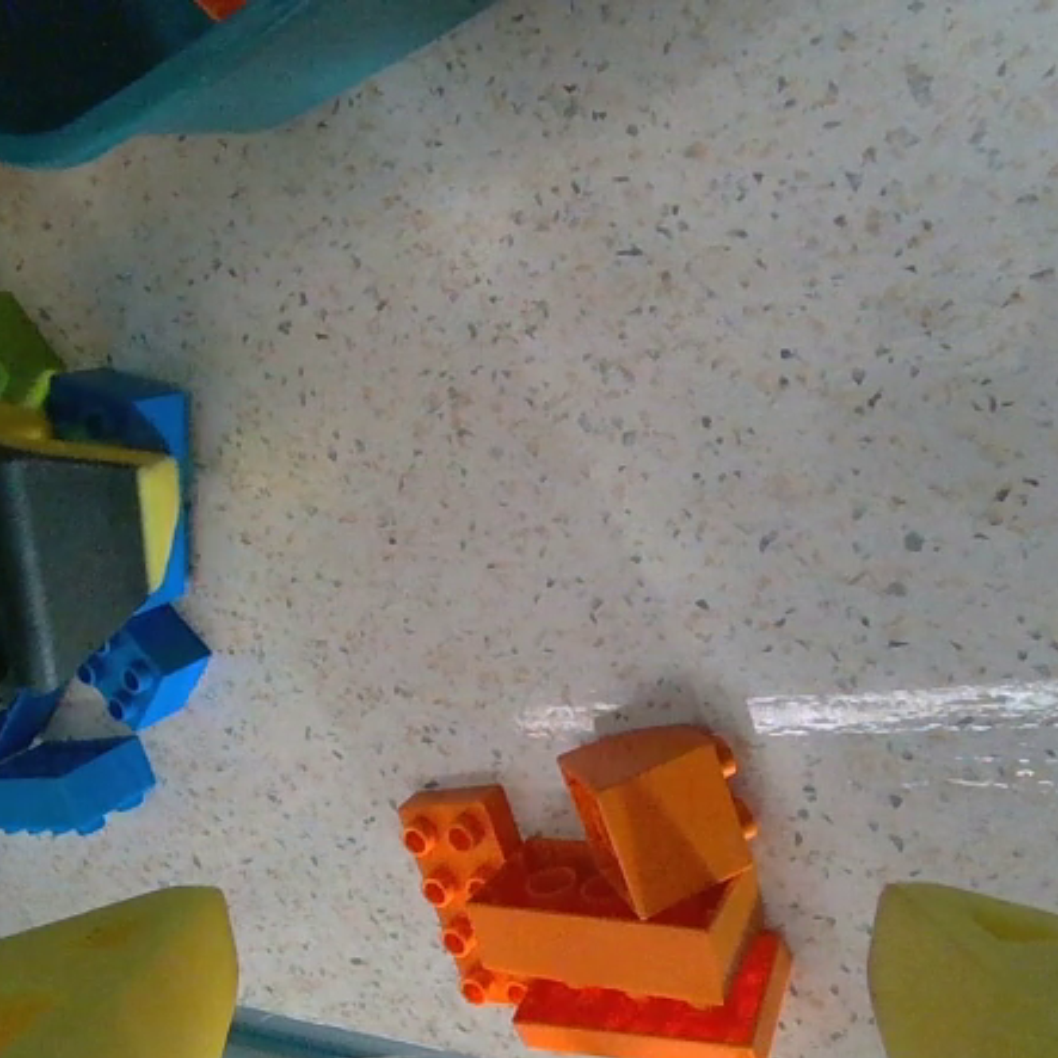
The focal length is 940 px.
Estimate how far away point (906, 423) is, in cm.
17.5
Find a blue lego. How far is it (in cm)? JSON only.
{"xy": [63, 786], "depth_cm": 30.6}
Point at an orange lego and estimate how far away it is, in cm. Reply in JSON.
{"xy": [653, 794], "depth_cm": 20.0}
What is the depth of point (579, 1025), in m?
0.22
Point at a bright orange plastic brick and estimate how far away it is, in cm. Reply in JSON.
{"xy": [550, 920], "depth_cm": 21.6}
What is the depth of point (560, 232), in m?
0.20
